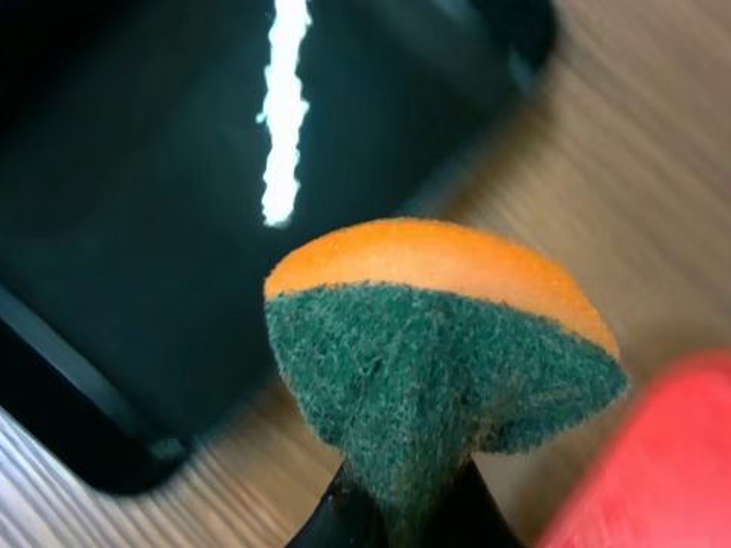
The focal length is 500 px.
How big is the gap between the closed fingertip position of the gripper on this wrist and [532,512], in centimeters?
17.2

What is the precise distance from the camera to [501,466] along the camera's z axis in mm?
231

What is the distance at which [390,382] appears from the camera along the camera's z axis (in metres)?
0.068

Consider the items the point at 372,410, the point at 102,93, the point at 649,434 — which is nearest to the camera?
the point at 372,410

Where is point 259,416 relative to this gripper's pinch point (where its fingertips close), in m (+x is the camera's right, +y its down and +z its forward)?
(-0.057, 0.033, 0.144)

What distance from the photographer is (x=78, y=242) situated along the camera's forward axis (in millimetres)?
246

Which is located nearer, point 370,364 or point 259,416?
point 370,364

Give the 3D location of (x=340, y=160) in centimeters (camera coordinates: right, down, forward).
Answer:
(-1.1, -5.4, 23.9)

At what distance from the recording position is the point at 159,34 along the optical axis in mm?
247

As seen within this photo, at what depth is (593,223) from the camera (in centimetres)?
23.3

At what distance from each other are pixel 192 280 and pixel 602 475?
0.216 m

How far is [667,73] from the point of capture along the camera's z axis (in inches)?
9.18

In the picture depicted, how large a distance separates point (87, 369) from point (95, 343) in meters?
0.012

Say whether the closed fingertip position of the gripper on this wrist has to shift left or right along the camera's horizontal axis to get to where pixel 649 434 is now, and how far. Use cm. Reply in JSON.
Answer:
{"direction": "right", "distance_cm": 12.9}

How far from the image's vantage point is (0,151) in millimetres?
249

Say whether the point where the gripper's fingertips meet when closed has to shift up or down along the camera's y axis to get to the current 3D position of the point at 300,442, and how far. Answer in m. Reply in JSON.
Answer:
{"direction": "down", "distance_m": 0.046}

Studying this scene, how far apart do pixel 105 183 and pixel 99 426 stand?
11.2 centimetres

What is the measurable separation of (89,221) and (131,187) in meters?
0.025

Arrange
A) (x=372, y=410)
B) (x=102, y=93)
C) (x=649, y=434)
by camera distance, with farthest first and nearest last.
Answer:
(x=102, y=93) → (x=649, y=434) → (x=372, y=410)

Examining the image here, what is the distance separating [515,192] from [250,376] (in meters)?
0.154

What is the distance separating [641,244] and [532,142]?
0.242 ft

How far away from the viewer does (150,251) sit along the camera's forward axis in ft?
0.800

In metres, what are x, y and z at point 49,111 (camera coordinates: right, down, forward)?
(-0.149, -0.077, 0.248)

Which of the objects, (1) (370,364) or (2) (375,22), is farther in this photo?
(2) (375,22)

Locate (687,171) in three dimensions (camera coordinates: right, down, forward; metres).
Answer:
(0.160, -0.051, 0.231)

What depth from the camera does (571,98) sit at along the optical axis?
0.236m

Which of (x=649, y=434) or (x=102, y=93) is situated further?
(x=102, y=93)
